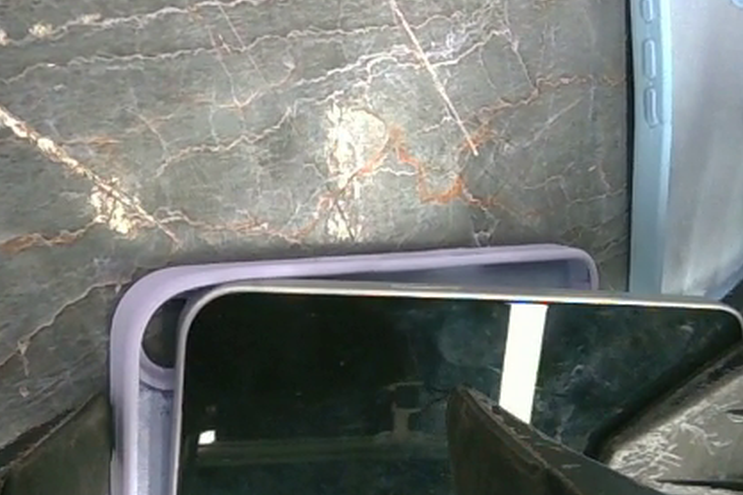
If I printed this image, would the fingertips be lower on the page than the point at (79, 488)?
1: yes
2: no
2
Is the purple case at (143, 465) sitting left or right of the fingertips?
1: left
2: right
1
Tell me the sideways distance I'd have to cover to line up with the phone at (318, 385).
right by 0.9 cm
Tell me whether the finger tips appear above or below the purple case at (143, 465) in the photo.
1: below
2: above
2
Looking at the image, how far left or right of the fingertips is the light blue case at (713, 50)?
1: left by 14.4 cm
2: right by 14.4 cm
2
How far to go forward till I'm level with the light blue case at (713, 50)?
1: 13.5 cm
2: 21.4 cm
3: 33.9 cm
1
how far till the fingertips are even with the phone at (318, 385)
0.7 cm
